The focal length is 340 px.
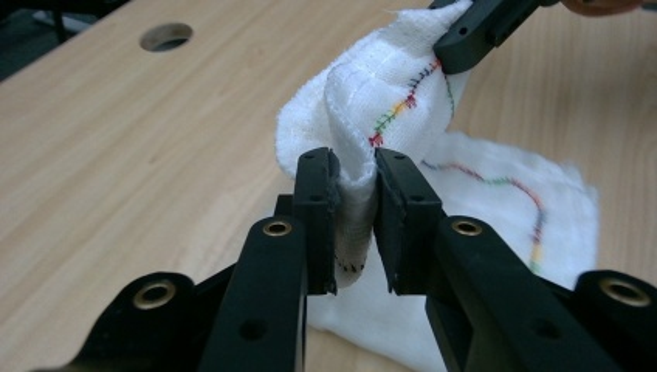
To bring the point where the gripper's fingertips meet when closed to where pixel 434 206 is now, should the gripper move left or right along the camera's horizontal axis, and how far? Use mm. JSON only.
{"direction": "right", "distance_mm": 19}

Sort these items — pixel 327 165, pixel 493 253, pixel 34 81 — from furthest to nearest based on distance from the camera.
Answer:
pixel 34 81 → pixel 327 165 → pixel 493 253

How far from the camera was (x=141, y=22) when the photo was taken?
0.335 m

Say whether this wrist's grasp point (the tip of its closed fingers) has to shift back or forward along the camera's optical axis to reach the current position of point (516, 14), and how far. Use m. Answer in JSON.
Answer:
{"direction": "forward", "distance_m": 0.024}

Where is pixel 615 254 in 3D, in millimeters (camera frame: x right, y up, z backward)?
(153, -37, -178)

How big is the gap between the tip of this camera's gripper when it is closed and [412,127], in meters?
0.027

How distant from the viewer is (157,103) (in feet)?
0.859

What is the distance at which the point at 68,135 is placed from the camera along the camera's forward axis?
245 millimetres

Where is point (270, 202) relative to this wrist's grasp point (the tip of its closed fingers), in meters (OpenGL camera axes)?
(-0.040, -0.014, -0.097)

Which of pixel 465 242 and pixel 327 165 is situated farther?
pixel 327 165

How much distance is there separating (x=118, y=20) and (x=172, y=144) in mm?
201

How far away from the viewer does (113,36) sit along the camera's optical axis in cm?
32.2

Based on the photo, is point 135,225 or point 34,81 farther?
point 34,81

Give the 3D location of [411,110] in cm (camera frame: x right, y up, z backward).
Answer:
(2.7, 2.5, -11.1)

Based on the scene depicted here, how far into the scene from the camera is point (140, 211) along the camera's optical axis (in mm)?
205

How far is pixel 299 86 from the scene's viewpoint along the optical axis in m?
0.268

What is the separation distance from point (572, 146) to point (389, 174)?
0.200 meters

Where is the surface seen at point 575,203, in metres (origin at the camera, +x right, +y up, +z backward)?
(0.146, -0.010, -0.197)

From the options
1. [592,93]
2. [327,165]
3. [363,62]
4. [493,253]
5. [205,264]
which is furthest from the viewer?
[592,93]

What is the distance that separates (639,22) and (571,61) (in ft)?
0.316

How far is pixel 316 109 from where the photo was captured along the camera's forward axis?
105 mm

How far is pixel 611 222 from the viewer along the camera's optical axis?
0.620ft

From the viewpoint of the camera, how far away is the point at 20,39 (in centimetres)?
154.5

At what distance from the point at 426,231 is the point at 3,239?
0.246 meters

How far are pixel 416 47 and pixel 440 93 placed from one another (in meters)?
0.020

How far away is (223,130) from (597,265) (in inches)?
9.45
